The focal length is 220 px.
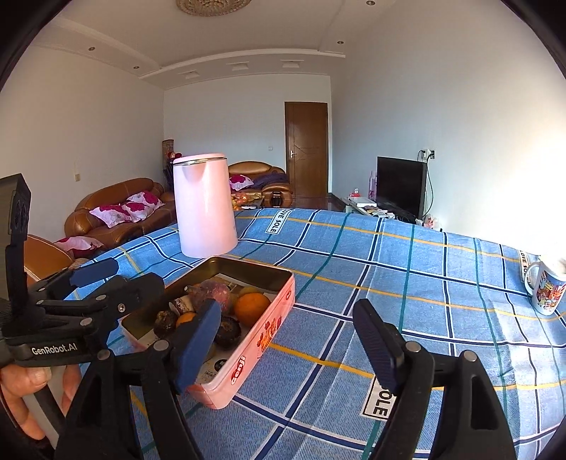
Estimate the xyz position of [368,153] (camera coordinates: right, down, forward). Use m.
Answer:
(1.090, -1.187, 2.543)

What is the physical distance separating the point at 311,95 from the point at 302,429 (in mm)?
4798

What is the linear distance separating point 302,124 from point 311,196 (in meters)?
1.540

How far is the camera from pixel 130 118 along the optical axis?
2.522 meters

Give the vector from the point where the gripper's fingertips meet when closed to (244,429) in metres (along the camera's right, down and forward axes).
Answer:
(-0.036, 0.124, 0.006)

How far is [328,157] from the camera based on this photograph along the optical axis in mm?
4251

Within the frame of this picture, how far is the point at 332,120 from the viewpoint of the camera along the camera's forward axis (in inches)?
152.22

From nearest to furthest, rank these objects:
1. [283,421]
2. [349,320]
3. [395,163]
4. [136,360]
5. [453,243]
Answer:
[136,360]
[283,421]
[349,320]
[453,243]
[395,163]

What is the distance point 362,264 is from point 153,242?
47.2 centimetres

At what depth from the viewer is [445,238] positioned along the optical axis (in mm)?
368

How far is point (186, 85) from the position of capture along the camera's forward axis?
10.767ft

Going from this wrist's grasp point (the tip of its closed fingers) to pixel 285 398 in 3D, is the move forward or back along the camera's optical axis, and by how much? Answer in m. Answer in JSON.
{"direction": "forward", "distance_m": 0.037}

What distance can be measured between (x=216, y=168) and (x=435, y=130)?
1698mm

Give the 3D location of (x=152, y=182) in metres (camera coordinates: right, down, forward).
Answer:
(-2.222, -1.027, 3.032)

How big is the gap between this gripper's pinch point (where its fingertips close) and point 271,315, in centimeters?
11.3

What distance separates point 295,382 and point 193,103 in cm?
484.9

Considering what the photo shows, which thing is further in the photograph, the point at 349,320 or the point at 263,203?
the point at 263,203

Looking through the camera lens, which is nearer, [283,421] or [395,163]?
[283,421]

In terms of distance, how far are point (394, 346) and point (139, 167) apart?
4163 mm

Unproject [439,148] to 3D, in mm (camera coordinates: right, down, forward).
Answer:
(1169, -724, 1222)

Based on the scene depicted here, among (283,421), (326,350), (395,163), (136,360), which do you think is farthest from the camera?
(395,163)

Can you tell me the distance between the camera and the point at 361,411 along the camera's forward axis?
145mm

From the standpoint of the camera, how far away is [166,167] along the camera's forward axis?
11.674 feet

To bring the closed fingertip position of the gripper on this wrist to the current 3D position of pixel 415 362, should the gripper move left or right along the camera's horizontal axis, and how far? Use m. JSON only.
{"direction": "right", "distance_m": 0.049}

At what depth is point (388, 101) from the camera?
1766 millimetres

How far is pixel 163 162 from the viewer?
3.688 meters

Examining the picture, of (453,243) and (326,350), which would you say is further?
(453,243)
